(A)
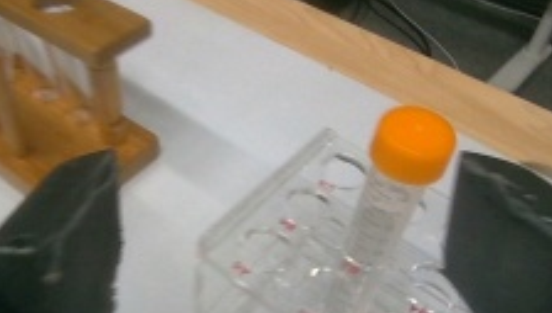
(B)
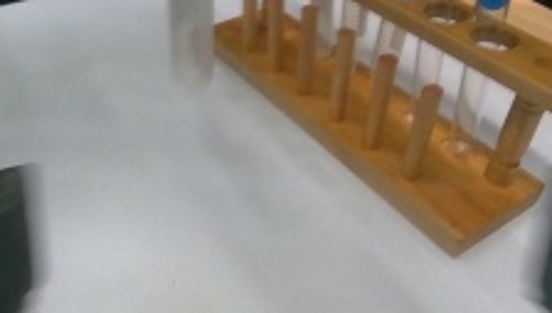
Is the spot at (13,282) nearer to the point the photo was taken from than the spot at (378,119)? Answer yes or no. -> Yes
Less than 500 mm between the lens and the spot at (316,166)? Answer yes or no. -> Yes
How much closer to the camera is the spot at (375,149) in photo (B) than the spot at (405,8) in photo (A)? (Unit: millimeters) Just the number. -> 1478
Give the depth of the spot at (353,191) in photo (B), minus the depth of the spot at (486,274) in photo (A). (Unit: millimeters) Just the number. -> 215
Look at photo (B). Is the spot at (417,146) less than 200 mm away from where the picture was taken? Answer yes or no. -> No
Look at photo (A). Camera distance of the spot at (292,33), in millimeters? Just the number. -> 447
